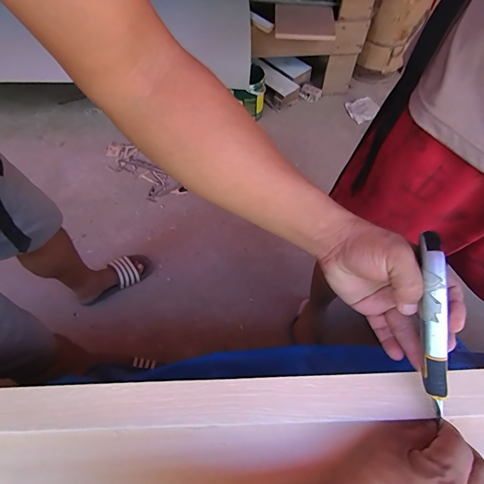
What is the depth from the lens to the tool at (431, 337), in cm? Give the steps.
Edges: (434, 231), (437, 419)
Real size parallel to the image plane: about 15.3 cm
Size in pixels = sqrt((437 - 434)^2 + (419 - 231)^2) = 188 px
Focal length: about 330 px
Depth = focal length * real size / size in pixels = 330 * 15.3 / 188 = 26.9 cm
